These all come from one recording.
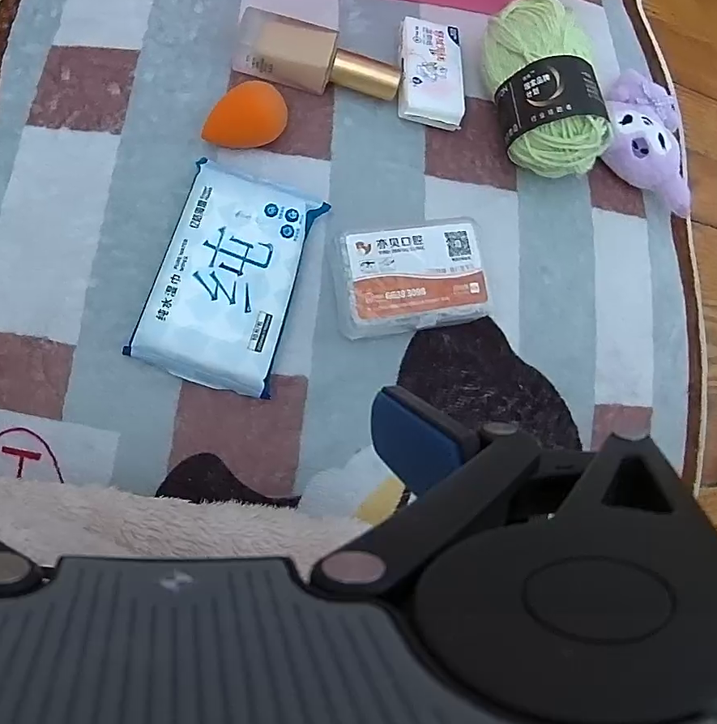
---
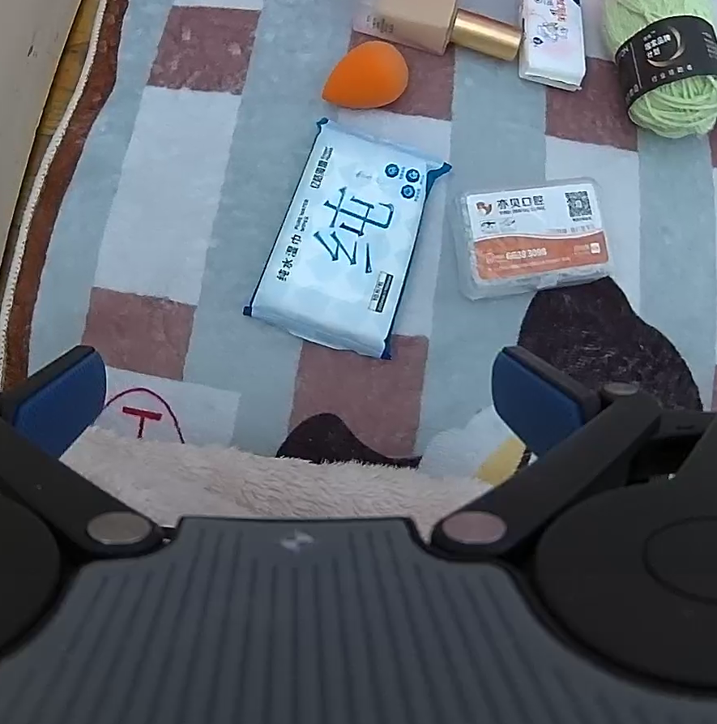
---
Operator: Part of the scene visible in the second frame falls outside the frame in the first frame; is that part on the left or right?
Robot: left
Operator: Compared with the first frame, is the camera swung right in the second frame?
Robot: no
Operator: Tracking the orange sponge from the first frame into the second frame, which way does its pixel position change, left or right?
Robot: right
